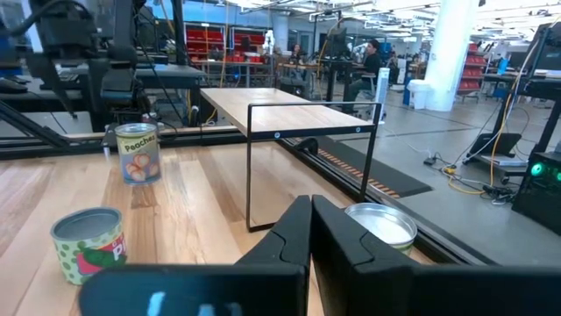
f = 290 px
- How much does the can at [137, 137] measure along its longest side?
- ~10.8 centimetres.
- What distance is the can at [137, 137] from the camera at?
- ~47.8 centimetres.
